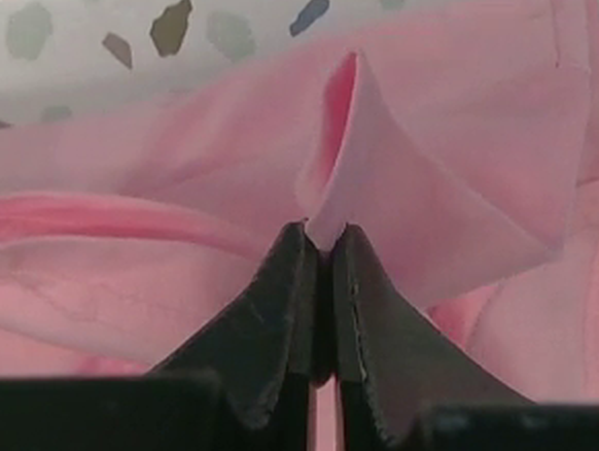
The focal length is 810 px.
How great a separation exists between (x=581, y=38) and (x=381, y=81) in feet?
0.206

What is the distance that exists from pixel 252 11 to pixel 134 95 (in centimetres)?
4.9

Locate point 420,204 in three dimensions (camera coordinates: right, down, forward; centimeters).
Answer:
(2.4, -0.4, 16.3)

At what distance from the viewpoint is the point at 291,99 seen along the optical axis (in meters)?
0.254

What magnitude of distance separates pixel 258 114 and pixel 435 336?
0.563ft

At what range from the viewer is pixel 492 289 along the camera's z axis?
26.9 centimetres

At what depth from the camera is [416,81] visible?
0.249 m

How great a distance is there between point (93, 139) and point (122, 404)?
9.75 inches

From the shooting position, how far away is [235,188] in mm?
251

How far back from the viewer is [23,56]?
0.274 m

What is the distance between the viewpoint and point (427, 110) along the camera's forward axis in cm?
24.4

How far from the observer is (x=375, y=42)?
0.253m

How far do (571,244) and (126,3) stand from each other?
0.544 ft

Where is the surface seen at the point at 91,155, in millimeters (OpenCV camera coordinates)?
(-69, -24, 271)

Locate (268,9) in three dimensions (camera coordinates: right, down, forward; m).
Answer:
(-0.010, -0.070, 0.259)

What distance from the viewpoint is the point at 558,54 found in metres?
0.242

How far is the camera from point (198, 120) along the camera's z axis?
0.261 meters

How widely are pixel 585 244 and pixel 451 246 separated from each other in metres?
0.110
